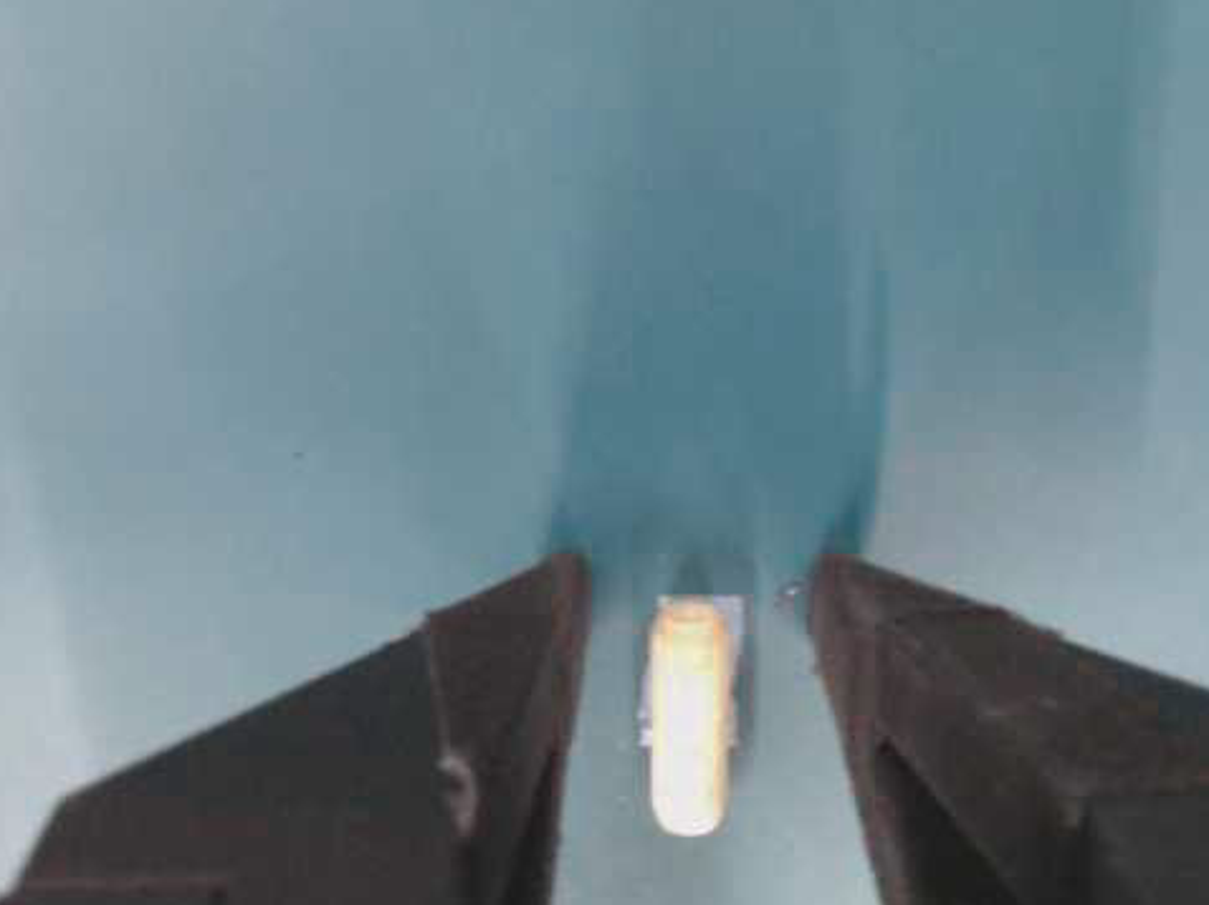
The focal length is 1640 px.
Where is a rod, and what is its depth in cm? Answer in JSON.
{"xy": [691, 716], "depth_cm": 15.8}
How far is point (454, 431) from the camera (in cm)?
15.6
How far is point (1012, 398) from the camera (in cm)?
15.7
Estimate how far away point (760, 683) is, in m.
0.17
